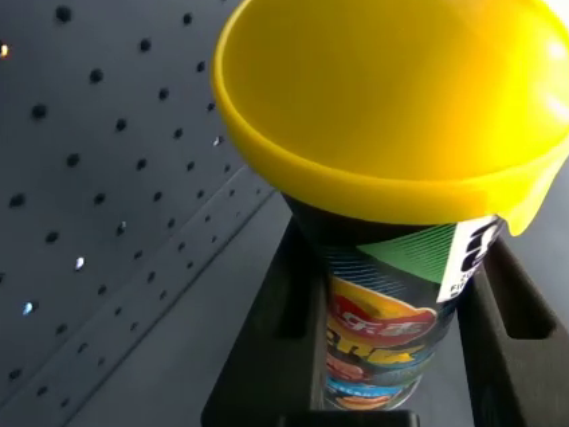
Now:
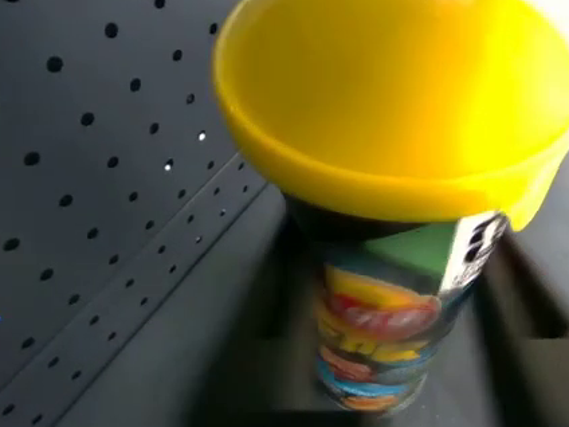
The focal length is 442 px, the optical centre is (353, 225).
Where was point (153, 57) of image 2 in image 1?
[179, 69]
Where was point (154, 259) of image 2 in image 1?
[174, 255]
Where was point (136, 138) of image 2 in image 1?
[161, 143]
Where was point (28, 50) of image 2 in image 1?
[73, 64]
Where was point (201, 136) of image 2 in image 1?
[216, 141]
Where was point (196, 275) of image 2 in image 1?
[212, 272]
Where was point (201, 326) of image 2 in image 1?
[217, 319]
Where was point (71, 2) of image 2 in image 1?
[111, 21]
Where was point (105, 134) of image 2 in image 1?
[134, 139]
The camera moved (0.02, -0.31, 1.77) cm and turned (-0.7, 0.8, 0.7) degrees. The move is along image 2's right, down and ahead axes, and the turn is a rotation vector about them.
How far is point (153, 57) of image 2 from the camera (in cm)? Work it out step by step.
Match in image 1: (179, 69)
Lens distortion: small
With the camera's turn undone = (179, 69) rotated by (0.7, -0.8, -0.7) degrees = (169, 64)
Shift in x = 169 - 153 = 16 px
Pixels from centre = 169 - 353 = -184 px
Depth = (focal length × move right - pixels from centre × move ahead) / shift = (442 × 0.02 - (-184) × 1.77) / 16 = (8.84 - (-325.68)) / 16 = 334.52 / 16 = 20.9 cm
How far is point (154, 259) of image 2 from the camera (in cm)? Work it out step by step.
Match in image 1: (174, 255)
Lens distortion: small
With the camera's turn undone = (174, 255) rotated by (0.7, -0.8, -0.7) degrees = (167, 252)
Shift in x = 167 - 154 = 13 px
Pixels from centre = 167 - 353 = -186 px
Depth = (focal length × move right - pixels from centre × move ahead) / shift = (442 × 0.02 - (-186) × 1.77) / 13 = (8.84 - (-329.22)) / 13 = 338.06 / 13 = 26.0 cm
